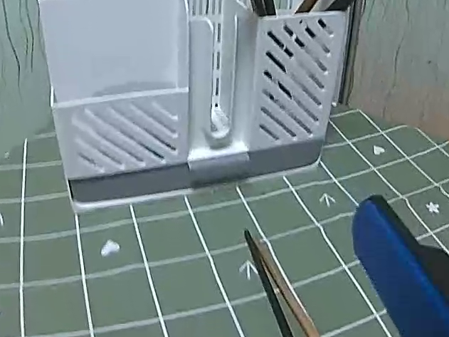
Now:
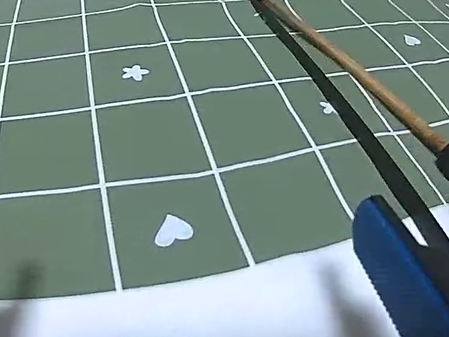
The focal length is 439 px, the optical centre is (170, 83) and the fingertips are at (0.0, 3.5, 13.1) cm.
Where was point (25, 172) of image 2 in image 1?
out of view
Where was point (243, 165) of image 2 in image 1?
out of view
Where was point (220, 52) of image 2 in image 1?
[206, 328]
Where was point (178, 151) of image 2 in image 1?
out of view
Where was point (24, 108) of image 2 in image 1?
out of view
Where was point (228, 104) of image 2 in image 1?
out of view
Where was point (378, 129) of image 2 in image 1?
out of view
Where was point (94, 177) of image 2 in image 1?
out of view
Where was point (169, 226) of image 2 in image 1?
out of view
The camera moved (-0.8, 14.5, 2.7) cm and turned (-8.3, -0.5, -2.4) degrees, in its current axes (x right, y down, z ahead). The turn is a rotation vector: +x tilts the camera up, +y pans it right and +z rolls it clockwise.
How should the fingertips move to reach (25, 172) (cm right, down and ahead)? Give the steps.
Match in image 1: out of view, so can't triangulate
Estimated depth ≈ 18.3 cm
Right of the camera ≈ -6.3 cm
Down from the camera ≈ 3.9 cm
Offset = (right, down, depth) - fingertips = (-6.3, 3.9, 18.3) - (0.0, 3.5, 13.1) = (-6.3, 0.4, 5.2) cm
Would the fingertips close on that exact spot? no
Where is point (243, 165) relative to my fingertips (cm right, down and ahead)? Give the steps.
Match in image 1: out of view, so can't triangulate
Estimated depth ≈ 19.0 cm
Right of the camera = (x - centre x) × depth / focal length = (243 - 170) × 19.0 / 439 = 3.2 cm
Down from the camera = (y - centre y) × depth / focal length = (165 - 83) × 19.0 / 439 = 3.5 cm
Offset = (right, down, depth) - fingertips = (3.2, 3.5, 19.0) - (0.0, 3.5, 13.1) = (3.2, 0.0, 5.9) cm
Would the fingertips close on that exact spot? no
